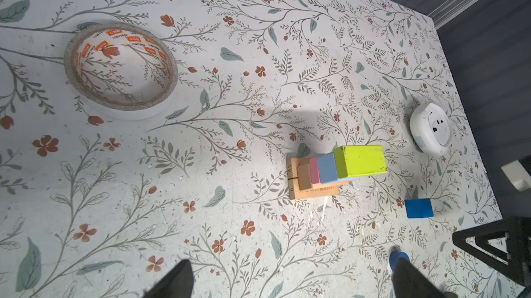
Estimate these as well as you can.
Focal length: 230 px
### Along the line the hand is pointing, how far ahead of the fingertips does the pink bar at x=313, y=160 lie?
Roughly 170 millimetres.

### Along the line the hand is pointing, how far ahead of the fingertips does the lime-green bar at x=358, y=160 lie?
Roughly 139 millimetres.

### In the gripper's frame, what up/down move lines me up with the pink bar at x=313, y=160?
Shift 51 millimetres down.

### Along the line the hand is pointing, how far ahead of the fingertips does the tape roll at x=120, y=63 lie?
Roughly 194 millimetres.

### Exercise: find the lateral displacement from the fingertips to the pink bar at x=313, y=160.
About 28 millimetres right.

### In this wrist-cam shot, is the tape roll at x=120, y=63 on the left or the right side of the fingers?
left

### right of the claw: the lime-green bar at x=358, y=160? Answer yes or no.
Yes

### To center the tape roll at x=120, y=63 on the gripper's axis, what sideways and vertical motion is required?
It's 182 millimetres left and 49 millimetres up.

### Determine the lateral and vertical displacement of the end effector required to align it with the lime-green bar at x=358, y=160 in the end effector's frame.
Shift 70 millimetres right and 33 millimetres down.

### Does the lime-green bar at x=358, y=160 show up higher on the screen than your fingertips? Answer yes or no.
Yes.

